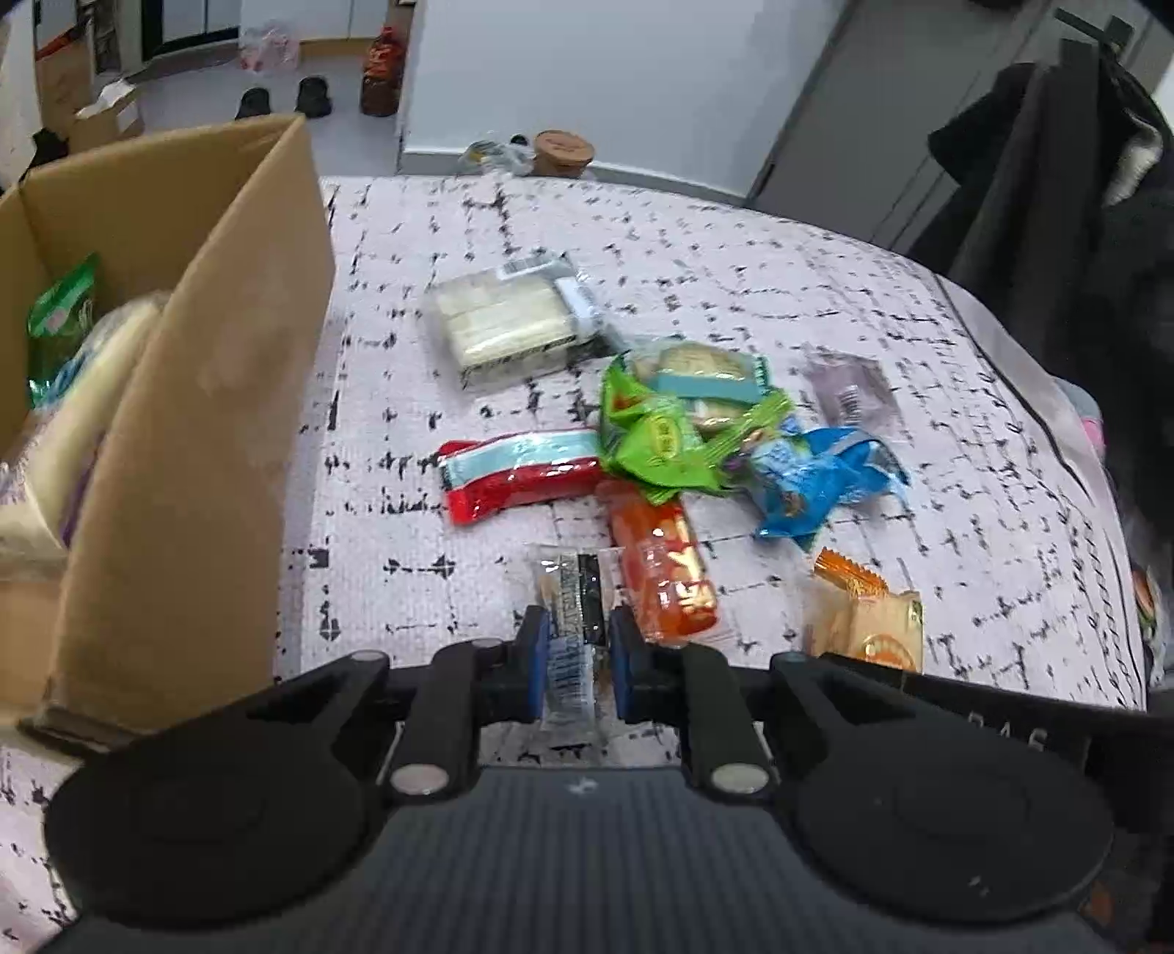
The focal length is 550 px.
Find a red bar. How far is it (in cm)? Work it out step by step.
Position in the image: (518, 481)
Edge pixels: (442, 487), (597, 456)
Size in the image = sqrt((597 - 442)^2 + (487 - 456)^2) = 158 px
Physical size: about 5.5 cm
Depth = focal length * physical size / size in the image = 550 * 5.5 / 158 = 19.1 cm
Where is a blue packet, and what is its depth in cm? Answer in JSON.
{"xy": [822, 481], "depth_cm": 19.2}
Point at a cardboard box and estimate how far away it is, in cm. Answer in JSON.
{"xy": [199, 412], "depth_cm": 9.8}
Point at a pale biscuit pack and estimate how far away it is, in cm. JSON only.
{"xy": [507, 327], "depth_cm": 21.0}
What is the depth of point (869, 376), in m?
0.246
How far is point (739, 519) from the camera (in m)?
0.213
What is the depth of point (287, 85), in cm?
128.9
